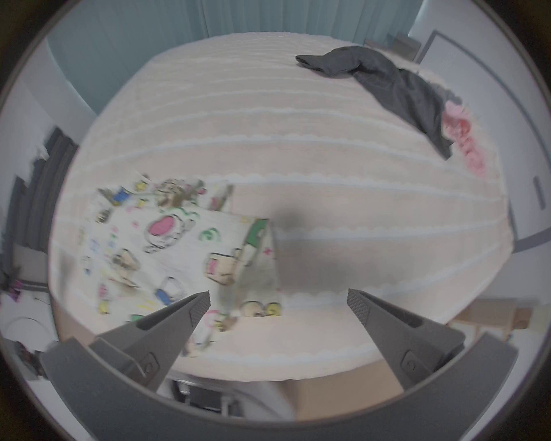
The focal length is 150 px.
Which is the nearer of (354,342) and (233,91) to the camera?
(354,342)

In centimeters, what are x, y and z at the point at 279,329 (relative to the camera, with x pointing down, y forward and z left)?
(12.6, 14.9, -0.5)

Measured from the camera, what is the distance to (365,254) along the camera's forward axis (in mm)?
172

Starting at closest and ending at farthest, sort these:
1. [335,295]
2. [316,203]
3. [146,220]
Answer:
[146,220]
[335,295]
[316,203]

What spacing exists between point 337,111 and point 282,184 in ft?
0.700

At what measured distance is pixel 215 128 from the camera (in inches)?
8.98

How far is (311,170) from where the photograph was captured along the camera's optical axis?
0.204m

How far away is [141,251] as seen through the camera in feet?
0.400

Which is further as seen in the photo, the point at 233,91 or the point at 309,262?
the point at 233,91

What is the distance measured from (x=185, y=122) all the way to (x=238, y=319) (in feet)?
1.146

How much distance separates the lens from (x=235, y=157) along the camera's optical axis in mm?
210

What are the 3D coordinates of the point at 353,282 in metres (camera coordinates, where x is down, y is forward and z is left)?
(0.077, 0.163, -0.097)

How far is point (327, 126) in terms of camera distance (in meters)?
0.232

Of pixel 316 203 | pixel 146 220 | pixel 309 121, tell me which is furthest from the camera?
pixel 309 121

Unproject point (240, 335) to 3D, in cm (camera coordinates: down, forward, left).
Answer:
(13.6, 14.6, 4.0)

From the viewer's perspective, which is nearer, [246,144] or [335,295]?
[335,295]

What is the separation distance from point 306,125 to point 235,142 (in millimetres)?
126

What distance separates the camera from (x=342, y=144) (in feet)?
0.723

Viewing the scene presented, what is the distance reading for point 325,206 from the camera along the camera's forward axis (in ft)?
0.623

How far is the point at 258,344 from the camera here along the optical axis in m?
0.143

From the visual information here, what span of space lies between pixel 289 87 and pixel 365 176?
0.869 ft

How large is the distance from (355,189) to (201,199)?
20.6 centimetres

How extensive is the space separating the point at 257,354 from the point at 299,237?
0.154 meters
